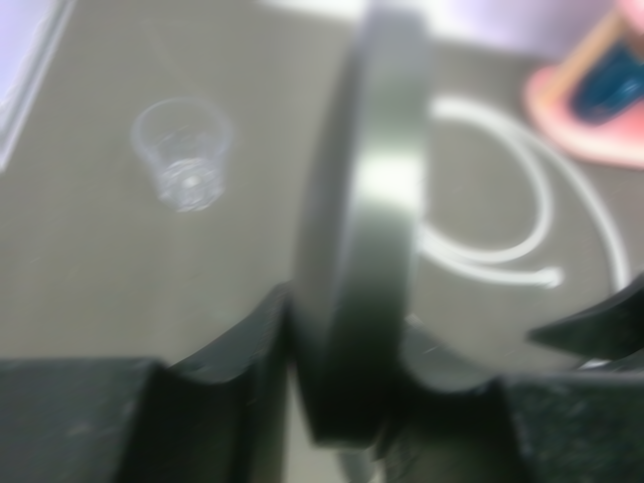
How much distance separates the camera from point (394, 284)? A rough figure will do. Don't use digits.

three inches

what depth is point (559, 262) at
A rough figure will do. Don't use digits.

twenty inches

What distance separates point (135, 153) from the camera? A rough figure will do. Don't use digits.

seventeen inches

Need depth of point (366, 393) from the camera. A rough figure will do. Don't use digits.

three inches

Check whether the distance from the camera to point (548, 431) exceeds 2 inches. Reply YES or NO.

NO

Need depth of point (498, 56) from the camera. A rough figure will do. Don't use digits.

twenty-six inches

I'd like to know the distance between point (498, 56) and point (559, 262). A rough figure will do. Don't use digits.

fifteen inches

